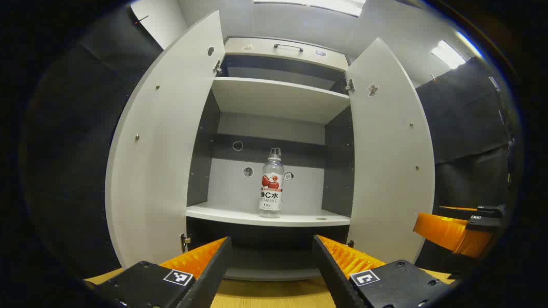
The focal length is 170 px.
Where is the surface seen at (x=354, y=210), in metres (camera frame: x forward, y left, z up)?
(0.398, -0.226, -0.178)

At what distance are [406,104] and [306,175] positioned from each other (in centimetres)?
51.0

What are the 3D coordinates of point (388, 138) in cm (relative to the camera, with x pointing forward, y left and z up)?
(31.2, -26.1, 4.6)

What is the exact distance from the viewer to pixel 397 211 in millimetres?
244

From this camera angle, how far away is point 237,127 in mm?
690

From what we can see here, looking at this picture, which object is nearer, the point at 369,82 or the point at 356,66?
the point at 369,82

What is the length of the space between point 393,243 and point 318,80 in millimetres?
691

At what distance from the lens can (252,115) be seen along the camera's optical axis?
706mm

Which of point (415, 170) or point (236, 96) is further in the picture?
point (236, 96)

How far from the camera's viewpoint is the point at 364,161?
39.9cm

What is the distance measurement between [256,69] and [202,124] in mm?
347

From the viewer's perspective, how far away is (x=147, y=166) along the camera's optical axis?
200mm

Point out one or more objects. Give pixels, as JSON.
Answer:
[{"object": "clear vitamin-water bottle", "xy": [271, 185]}, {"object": "wooden worktop", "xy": [264, 307]}]

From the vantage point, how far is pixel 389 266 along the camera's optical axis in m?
0.058

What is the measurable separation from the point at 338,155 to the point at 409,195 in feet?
1.174

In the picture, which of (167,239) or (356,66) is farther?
(356,66)

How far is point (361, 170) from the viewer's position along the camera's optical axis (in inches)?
16.04

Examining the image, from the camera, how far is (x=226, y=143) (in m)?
0.672
